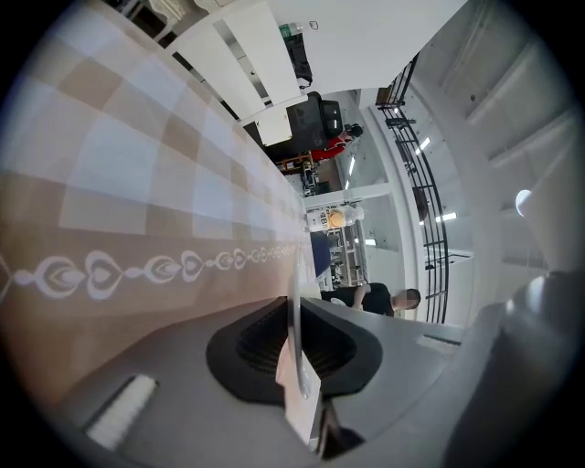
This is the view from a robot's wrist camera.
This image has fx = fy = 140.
Please report the distance between the lens and point (388, 169). [m]
Answer: 2.41 m from the camera.
What's farther from the viewpoint: point (305, 304) or point (409, 181)?
Answer: That would be point (409, 181).
Who is nearer to the camera, point (392, 122) or point (202, 154)?
Answer: Should be point (202, 154).
Tell me the distance from the camera to point (380, 216). [m]
Answer: About 3.12 m from the camera.
What distance separates point (168, 188) from the camera (m)?
Answer: About 0.06 m from the camera.
